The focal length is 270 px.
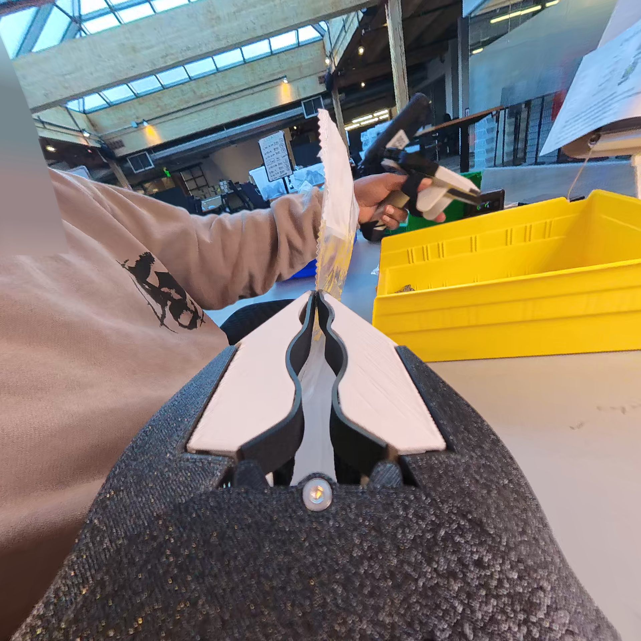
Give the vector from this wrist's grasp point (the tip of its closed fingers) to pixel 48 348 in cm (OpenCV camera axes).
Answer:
(-20.9, 3.6, 5.4)

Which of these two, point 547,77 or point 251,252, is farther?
point 547,77

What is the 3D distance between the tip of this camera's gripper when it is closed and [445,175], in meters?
0.328

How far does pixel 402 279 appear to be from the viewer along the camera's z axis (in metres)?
0.460

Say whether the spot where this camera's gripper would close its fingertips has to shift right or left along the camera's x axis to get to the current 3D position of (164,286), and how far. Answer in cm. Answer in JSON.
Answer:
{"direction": "left", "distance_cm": 21.0}

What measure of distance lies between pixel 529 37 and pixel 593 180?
258.7 centimetres

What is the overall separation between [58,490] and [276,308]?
0.384 meters

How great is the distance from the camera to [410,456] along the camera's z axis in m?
0.062

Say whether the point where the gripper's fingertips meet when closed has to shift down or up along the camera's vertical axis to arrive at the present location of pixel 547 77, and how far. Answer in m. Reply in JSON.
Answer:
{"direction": "up", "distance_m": 3.347}

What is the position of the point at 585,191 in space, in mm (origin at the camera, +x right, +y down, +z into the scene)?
(2612, -1271, 2655)

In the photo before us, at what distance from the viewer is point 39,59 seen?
3803mm

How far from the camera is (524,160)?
4578mm

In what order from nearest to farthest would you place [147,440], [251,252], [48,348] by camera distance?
[147,440]
[48,348]
[251,252]

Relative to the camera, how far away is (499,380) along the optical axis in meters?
0.270

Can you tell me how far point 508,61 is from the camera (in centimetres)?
414.8

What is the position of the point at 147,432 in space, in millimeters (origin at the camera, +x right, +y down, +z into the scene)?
(-43, 28, 67)

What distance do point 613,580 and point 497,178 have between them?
5591 millimetres

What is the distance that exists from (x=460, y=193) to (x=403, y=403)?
42.1 centimetres

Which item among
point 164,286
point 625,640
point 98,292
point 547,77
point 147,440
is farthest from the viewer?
point 547,77

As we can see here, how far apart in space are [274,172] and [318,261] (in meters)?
2.542

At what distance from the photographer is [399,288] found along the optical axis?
1.536ft

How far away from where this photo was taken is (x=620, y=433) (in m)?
0.202

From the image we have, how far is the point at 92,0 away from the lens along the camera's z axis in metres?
4.140

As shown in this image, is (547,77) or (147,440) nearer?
(147,440)

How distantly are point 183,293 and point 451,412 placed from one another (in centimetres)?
39.9

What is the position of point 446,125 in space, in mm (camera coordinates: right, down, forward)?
(1337, -2071, 2853)

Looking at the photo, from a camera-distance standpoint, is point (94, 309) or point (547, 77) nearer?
point (94, 309)
